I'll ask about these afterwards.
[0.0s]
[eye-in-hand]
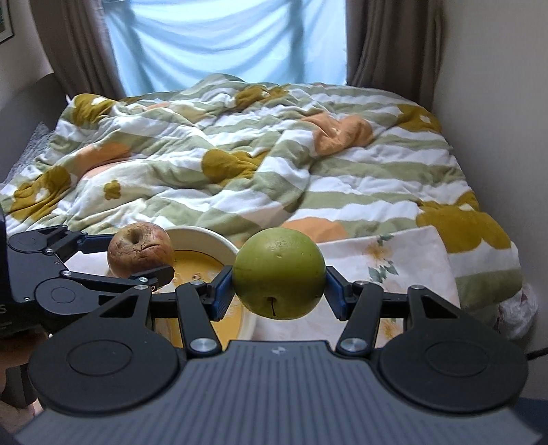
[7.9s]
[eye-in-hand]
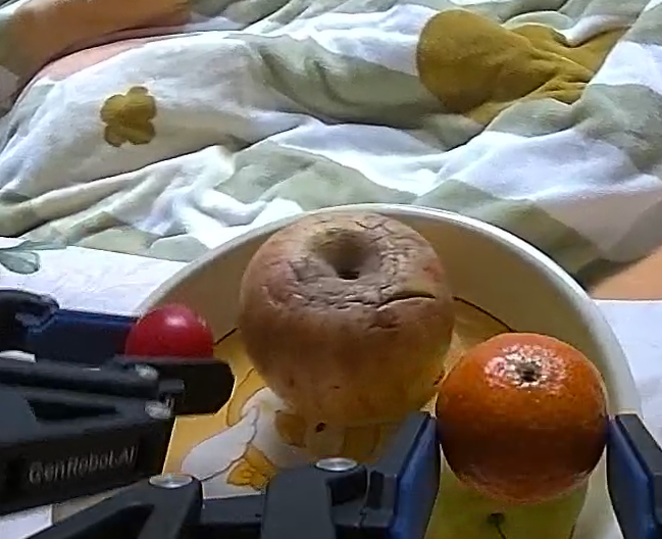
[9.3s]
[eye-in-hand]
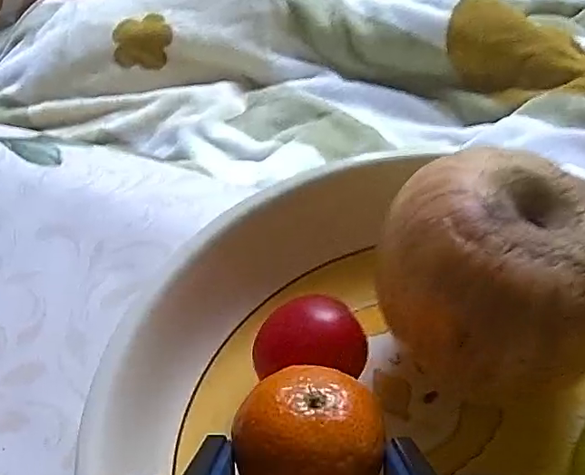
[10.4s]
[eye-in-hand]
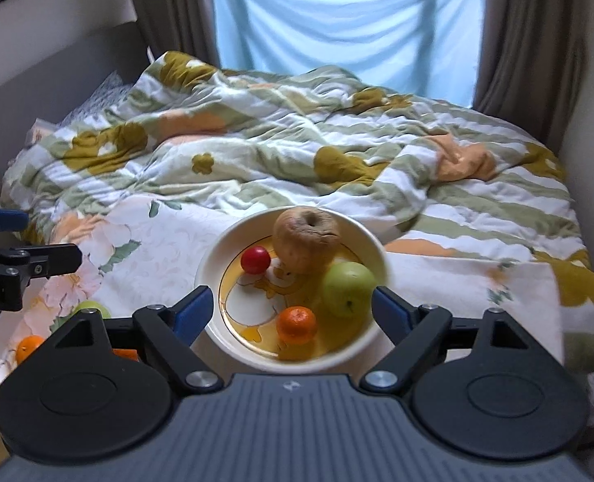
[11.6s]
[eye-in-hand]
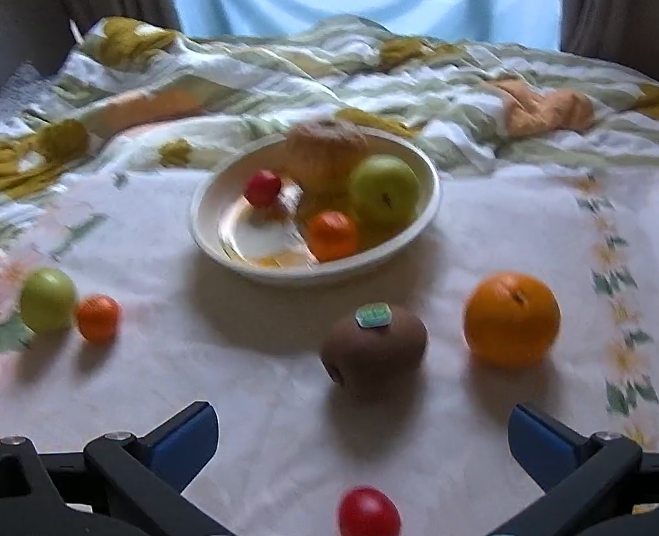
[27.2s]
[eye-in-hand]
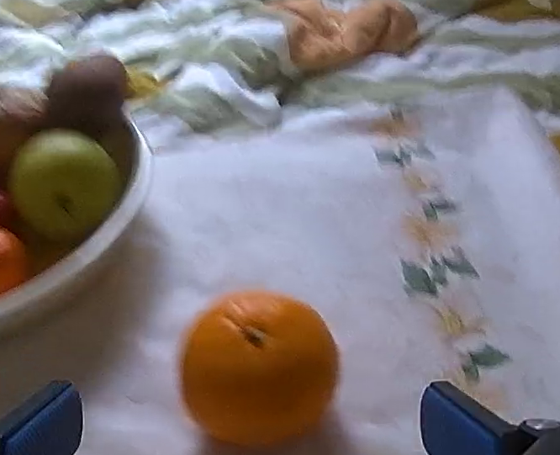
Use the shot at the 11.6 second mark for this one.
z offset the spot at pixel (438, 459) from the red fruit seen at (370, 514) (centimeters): 3.8
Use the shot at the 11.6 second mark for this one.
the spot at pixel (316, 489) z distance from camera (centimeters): 23.1
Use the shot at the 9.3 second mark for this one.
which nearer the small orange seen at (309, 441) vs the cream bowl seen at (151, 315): small orange
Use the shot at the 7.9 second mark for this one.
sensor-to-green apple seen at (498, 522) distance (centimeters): 19.2
